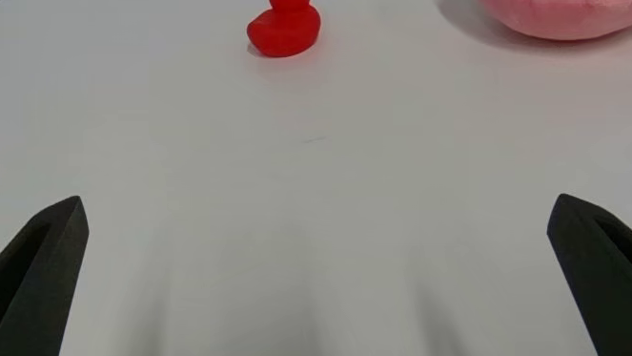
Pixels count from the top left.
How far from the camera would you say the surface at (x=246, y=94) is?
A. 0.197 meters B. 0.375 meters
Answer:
B. 0.375 meters
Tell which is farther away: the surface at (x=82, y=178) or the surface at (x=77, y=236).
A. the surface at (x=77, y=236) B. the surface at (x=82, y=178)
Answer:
B. the surface at (x=82, y=178)
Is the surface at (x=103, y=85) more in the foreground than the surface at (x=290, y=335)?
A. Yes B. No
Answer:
B. No
